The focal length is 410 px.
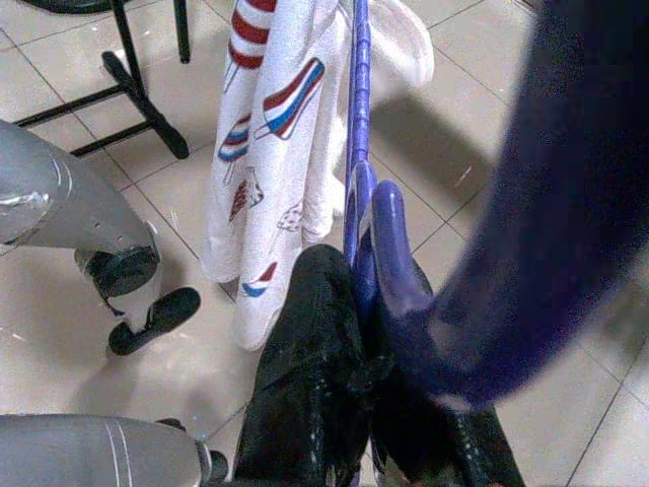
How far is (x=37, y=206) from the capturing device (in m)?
0.324

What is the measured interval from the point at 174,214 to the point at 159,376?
34.0 cm

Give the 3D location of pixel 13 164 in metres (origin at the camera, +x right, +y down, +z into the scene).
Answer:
(-0.231, -0.059, 0.301)

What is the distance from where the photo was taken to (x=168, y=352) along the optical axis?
76.4 cm

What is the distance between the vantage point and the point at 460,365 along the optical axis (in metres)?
0.060

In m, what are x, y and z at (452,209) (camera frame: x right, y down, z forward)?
(0.327, -0.084, 1.020)

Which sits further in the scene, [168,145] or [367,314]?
[168,145]

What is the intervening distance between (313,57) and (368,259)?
193mm

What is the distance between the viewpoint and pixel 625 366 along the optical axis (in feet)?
3.020

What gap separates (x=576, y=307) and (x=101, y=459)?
1.097 ft

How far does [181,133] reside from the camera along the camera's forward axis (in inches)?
38.86

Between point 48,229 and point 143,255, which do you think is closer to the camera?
point 48,229

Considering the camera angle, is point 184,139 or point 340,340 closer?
point 340,340

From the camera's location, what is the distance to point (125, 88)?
99.5 centimetres

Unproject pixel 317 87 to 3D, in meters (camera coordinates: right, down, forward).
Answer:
(-0.003, -0.098, 0.256)

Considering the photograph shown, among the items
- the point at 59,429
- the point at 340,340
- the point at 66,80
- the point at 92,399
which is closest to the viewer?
the point at 340,340

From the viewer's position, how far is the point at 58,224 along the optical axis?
0.357 metres

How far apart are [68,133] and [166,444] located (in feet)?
2.810

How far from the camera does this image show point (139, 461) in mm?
315

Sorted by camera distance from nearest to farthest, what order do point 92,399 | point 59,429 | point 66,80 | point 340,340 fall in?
1. point 340,340
2. point 59,429
3. point 92,399
4. point 66,80

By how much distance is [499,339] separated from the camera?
5.6 centimetres

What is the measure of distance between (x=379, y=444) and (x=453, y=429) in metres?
0.013

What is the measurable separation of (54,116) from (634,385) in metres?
1.474
